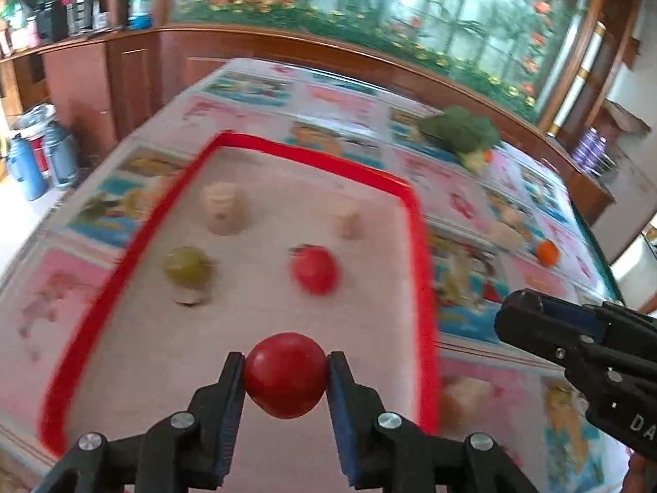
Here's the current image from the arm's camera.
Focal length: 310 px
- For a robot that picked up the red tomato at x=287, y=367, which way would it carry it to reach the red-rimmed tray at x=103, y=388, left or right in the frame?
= left
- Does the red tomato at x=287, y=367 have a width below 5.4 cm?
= yep
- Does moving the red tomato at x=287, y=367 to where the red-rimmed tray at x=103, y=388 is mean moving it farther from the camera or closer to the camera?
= farther
